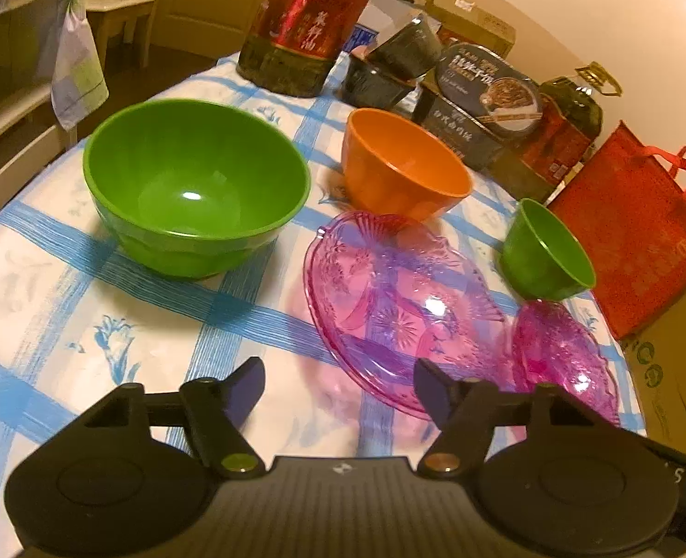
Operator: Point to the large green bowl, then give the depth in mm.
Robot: (196, 186), 252 millimetres
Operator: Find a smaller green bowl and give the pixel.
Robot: (547, 253)
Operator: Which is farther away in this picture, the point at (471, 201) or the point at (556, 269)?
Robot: The point at (471, 201)
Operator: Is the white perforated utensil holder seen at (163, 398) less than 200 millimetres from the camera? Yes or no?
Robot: No white perforated utensil holder in this image
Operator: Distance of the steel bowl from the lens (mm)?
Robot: Not visible
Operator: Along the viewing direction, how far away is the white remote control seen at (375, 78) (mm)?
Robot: Not found
